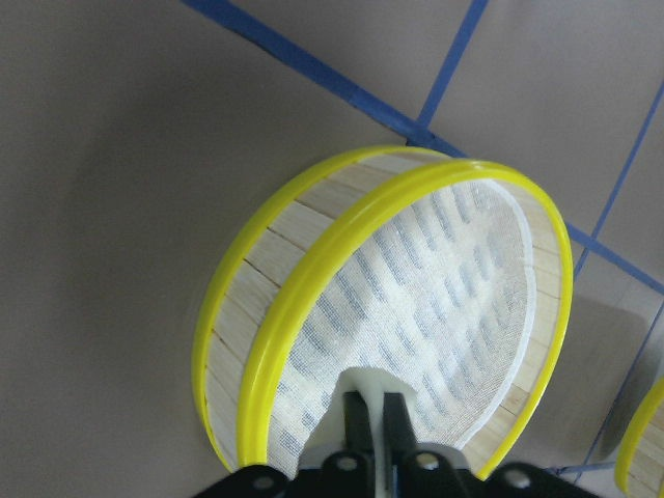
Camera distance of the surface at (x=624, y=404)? about 0.595 meters
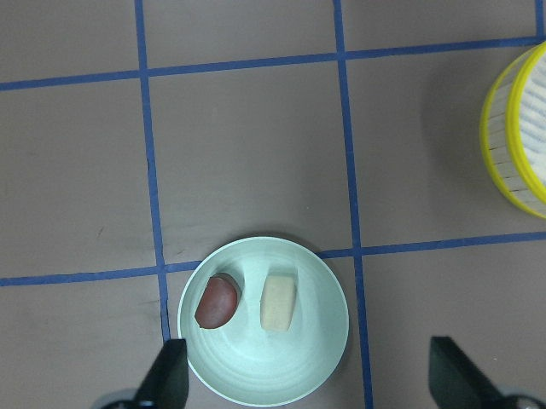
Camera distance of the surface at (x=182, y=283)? about 0.482 meters
